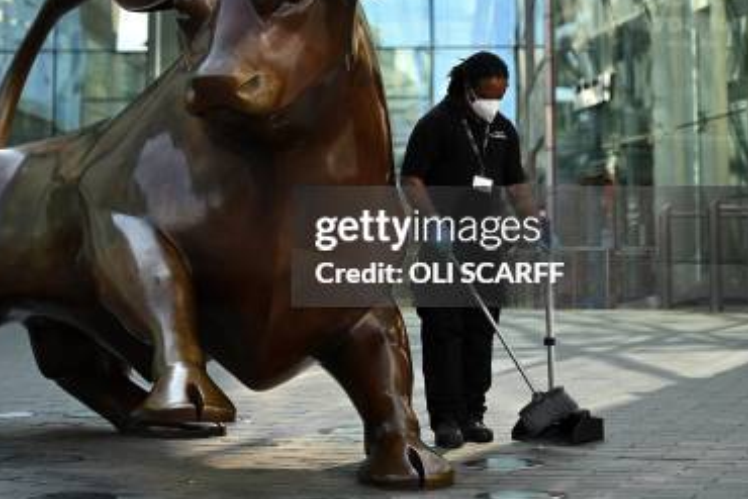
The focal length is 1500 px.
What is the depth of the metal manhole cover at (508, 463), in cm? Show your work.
Endpoints: (464, 463), (543, 463)
Real size ≈ 31.2 cm
Apparent size = 543 − 464 = 79 px
Depth = focal length × real size ÷ apparent size = 1500 × 31.2 ÷ 79 = 592.4 cm
